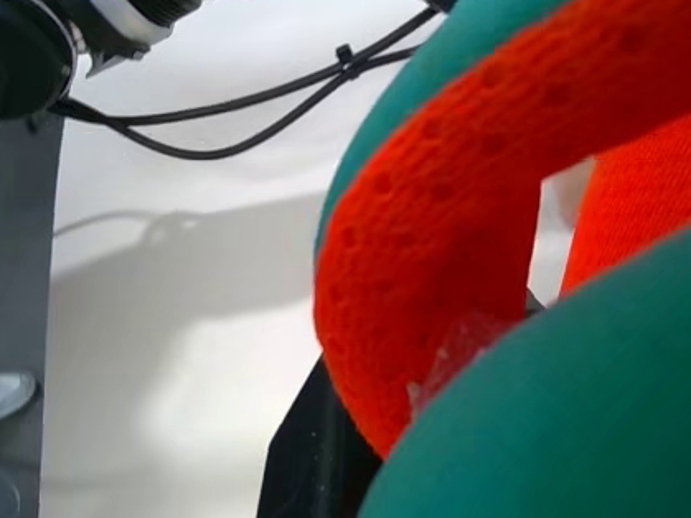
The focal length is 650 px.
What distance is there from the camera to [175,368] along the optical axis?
11.94 inches

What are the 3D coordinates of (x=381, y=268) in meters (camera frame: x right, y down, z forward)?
(0.004, 0.001, 0.064)

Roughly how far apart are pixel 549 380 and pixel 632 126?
0.087 feet

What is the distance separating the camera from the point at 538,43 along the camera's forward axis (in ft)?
0.198

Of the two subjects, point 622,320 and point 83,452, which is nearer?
point 622,320

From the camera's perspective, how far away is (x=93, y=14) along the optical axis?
26.0 cm

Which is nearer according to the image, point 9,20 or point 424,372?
point 424,372

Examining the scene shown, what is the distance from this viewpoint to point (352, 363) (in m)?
0.065

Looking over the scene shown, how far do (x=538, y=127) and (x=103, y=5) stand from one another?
243mm

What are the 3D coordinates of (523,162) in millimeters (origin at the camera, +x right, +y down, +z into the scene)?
(18, -10, 64)

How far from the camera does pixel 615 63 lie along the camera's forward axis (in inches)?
2.31

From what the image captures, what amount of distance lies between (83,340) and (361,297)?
30.0 centimetres

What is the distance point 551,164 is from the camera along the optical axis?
65 mm

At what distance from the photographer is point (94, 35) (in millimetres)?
268

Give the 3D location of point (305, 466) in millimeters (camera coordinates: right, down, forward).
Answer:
(-4, 21, 66)

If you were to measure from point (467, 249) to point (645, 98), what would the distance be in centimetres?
2.3

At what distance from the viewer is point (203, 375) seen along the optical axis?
297 mm

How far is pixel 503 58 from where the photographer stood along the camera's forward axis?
62 mm

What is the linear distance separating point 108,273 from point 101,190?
3.08 inches

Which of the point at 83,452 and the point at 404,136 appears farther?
the point at 83,452

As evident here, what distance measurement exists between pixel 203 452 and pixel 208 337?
61 mm
